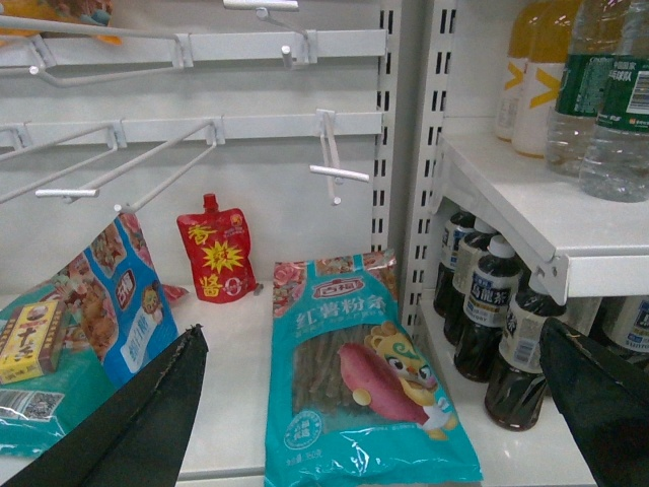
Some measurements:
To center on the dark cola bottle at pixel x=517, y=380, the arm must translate right.
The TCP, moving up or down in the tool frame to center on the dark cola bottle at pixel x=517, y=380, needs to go 11.3 inches down.
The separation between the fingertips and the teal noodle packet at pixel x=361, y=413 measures 13.3 inches.
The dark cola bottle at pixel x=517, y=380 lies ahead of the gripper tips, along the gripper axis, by 9.7 inches.
